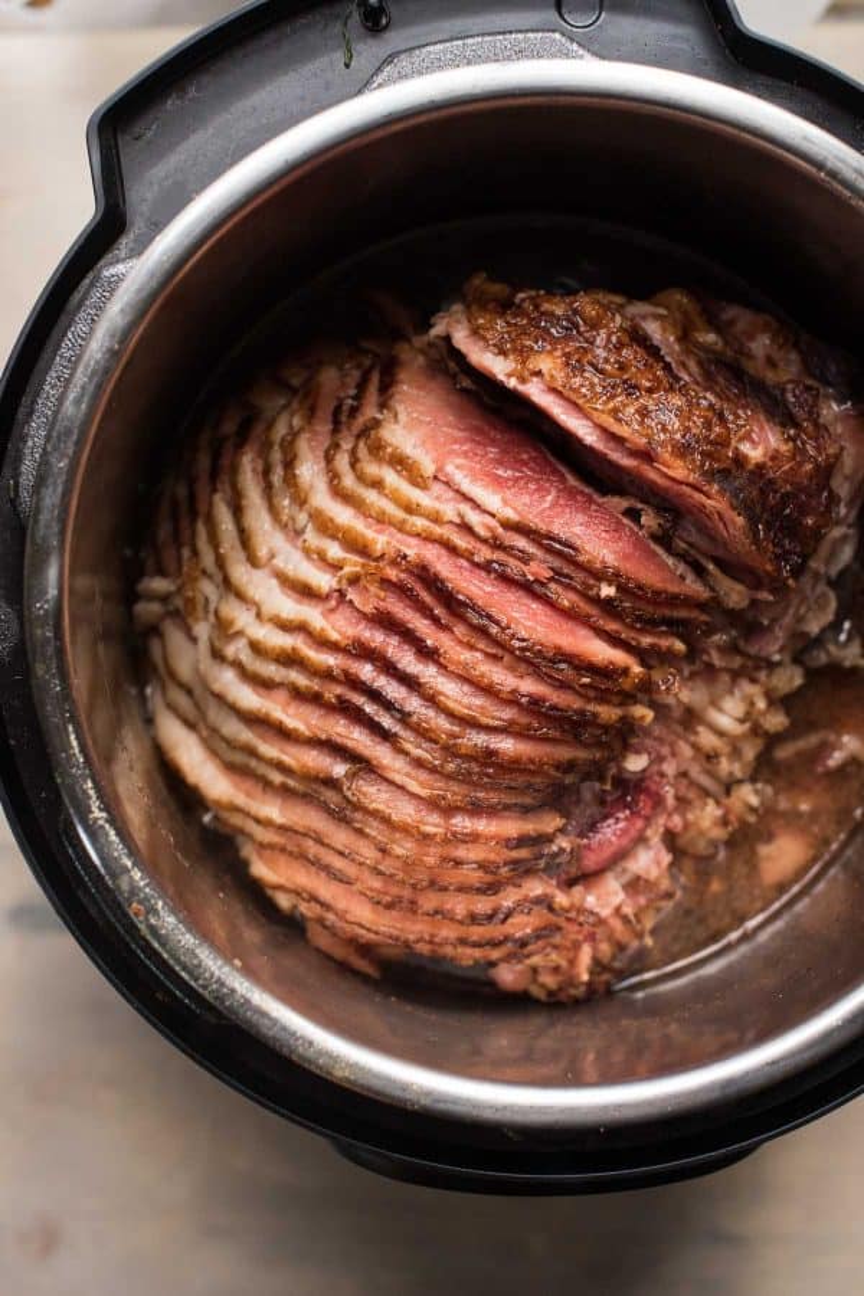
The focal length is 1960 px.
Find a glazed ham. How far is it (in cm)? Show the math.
Location: (671, 409)
Opposite edges: (470, 285), (830, 504)
Span in the image = √((830 − 470)² + (504 − 285)²) = 421 px
Real span ≈ 9.8 cm
Depth = focal length × real span / span in the image = 1960 × 9.8 / 421 = 45.6 cm
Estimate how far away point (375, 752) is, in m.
0.453
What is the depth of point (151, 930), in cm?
42.0
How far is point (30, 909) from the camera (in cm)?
52.2
